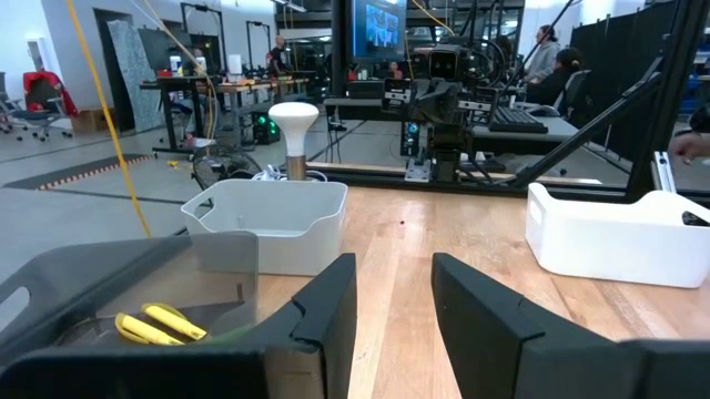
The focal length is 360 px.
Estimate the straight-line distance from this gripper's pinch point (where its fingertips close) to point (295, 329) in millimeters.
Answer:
52

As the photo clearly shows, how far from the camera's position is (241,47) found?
13.730ft

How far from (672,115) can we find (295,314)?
2.623 ft

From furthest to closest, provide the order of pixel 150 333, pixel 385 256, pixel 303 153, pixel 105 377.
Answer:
pixel 303 153 → pixel 385 256 → pixel 150 333 → pixel 105 377

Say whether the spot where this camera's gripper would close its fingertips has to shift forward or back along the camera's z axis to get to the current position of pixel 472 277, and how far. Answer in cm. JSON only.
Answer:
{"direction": "back", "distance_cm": 2.5}

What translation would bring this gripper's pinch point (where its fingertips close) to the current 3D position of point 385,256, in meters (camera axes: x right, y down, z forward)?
(0.027, 0.054, 0.379)

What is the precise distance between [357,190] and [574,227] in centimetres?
42.8

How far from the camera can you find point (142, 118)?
3994 millimetres

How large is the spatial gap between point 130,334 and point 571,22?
411.8 centimetres

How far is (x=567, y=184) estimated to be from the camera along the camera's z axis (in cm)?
75.6

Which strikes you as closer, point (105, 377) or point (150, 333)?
point (105, 377)

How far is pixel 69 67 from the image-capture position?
407.2 cm

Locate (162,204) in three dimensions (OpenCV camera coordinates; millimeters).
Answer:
(-1425, 10, 2603)

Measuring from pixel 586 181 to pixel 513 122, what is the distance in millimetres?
444

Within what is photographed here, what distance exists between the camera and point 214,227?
516 mm

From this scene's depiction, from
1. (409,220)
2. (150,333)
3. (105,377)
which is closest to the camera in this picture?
(105,377)

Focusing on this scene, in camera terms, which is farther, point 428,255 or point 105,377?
point 428,255

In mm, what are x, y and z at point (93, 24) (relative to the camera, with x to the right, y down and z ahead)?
(-2753, -1858, 3699)

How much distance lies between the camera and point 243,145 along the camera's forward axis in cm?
375.2

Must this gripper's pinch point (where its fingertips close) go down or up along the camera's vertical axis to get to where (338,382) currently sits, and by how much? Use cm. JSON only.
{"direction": "down", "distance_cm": 1.9}

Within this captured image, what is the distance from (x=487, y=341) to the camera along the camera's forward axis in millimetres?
70

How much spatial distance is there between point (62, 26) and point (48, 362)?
5.48 metres

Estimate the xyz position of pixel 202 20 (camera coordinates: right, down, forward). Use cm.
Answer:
(-174.5, -205.0, 399.3)

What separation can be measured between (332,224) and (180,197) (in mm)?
2702

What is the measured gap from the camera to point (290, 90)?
411.7 cm

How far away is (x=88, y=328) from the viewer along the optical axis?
345 mm
